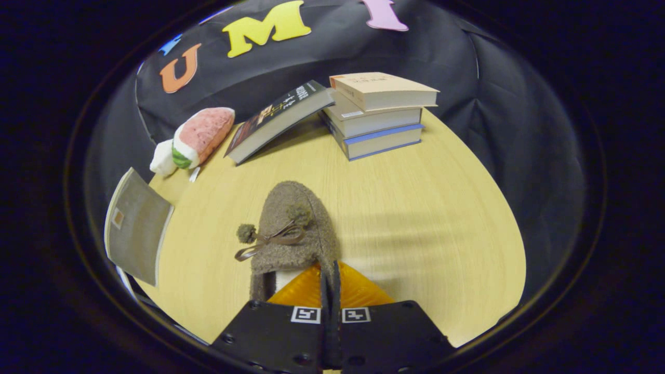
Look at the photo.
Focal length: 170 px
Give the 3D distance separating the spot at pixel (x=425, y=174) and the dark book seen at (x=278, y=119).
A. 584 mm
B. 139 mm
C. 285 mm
C.
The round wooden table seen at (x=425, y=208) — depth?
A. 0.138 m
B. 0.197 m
B.
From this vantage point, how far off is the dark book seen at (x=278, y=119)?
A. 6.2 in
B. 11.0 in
B.
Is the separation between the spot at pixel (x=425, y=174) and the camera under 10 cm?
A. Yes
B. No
B.
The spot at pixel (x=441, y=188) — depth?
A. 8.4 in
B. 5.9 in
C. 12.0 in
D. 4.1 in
A.
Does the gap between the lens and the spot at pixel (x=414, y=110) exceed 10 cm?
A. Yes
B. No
A.
